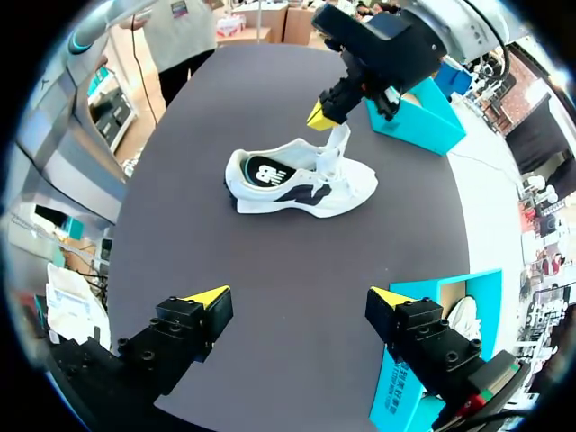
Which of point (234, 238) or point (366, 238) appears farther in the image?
point (366, 238)

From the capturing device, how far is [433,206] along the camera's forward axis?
0.427 m

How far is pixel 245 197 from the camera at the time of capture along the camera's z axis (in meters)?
0.300

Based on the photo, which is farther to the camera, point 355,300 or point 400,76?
point 355,300

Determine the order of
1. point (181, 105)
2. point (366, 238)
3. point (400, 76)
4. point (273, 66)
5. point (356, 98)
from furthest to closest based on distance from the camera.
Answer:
point (273, 66), point (181, 105), point (366, 238), point (356, 98), point (400, 76)

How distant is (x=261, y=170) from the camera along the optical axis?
11.70 inches

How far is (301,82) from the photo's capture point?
1.660 feet

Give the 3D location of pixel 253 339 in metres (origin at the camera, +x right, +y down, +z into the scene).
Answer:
(-0.085, 0.213, 0.287)

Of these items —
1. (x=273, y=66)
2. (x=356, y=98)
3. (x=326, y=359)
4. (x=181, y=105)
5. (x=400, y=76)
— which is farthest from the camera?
(x=273, y=66)

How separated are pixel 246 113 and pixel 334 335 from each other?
1.824ft

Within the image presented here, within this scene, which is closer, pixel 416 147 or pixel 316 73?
pixel 416 147

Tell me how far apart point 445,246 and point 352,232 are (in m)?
0.288

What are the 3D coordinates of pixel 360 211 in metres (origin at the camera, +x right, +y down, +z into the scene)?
(0.127, -0.020, 0.388)

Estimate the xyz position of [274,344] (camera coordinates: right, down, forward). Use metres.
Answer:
(-0.048, 0.222, 0.289)

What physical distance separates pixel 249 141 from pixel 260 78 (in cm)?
30.4

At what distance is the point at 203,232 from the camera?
13.04 inches

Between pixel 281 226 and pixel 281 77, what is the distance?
0.515 meters

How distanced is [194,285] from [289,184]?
0.251m

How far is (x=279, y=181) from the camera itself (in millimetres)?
322

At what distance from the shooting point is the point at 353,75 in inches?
5.76

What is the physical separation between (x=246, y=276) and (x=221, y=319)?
24.3cm

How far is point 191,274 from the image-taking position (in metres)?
0.305

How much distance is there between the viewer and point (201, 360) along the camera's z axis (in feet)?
0.198
